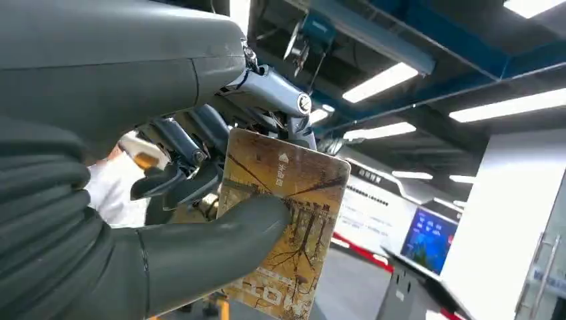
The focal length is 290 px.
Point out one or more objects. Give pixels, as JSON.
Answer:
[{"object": "brown patterned card", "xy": [308, 230]}]

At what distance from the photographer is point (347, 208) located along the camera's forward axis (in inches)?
230.75

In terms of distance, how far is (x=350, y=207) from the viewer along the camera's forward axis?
19.261 ft

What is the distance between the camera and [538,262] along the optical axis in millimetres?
2322

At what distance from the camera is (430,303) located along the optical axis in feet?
4.287
